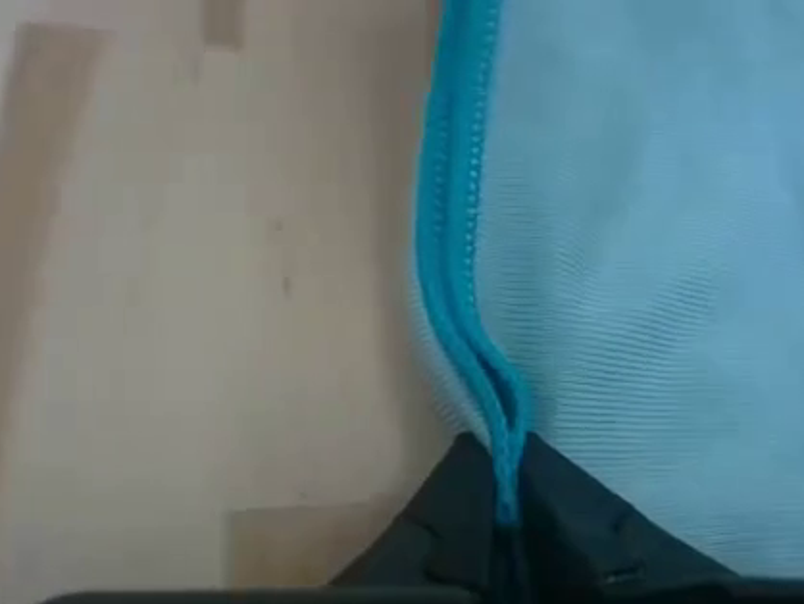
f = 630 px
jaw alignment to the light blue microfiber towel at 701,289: 2.0 inches to the right; 0.7 inches up
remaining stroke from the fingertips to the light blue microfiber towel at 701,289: 1.7 inches
